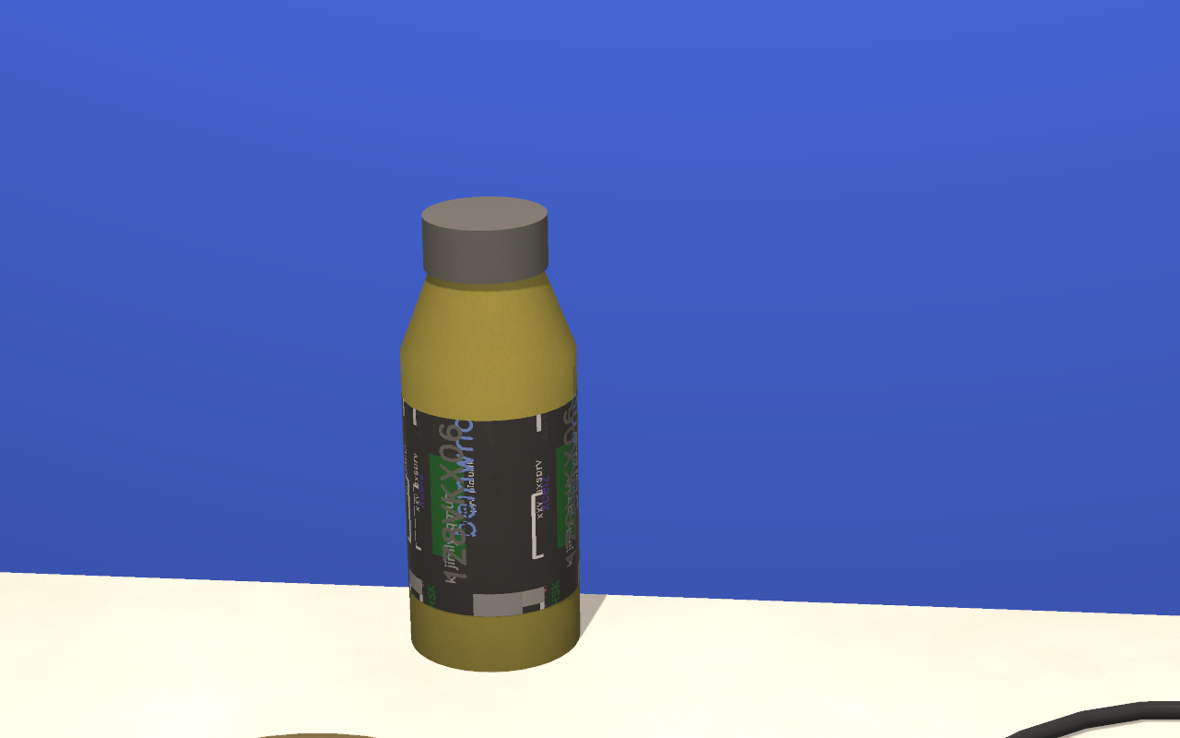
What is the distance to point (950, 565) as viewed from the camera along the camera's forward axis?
0.904 m

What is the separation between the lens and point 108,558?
0.943 metres

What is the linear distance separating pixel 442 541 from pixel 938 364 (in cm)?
33.7

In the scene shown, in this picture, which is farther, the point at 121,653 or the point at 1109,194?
the point at 1109,194

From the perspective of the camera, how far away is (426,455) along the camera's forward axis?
22.91 inches

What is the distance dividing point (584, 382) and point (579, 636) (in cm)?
29.1

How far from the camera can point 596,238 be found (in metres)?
0.878

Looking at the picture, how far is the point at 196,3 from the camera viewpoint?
0.865 m

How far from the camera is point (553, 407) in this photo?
0.579 metres

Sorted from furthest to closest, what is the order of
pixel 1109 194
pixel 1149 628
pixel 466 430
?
pixel 1109 194
pixel 1149 628
pixel 466 430

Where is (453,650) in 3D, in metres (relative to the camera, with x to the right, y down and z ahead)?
(-0.034, 0.069, 0.595)

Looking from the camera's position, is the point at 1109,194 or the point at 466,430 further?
the point at 1109,194

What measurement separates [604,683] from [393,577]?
1.155 ft

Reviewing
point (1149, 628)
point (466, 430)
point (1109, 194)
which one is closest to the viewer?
point (466, 430)

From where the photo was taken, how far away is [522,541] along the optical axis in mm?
585

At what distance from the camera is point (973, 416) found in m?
0.884

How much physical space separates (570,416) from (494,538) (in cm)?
3.4

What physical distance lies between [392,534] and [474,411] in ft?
1.183

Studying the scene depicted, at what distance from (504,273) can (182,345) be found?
0.366 meters

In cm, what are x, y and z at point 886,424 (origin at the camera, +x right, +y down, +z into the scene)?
(10.8, 2.0, 88.9)

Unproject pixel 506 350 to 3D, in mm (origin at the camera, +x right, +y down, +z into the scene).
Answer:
(-20, -4, 570)

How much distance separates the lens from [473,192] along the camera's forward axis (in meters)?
0.877
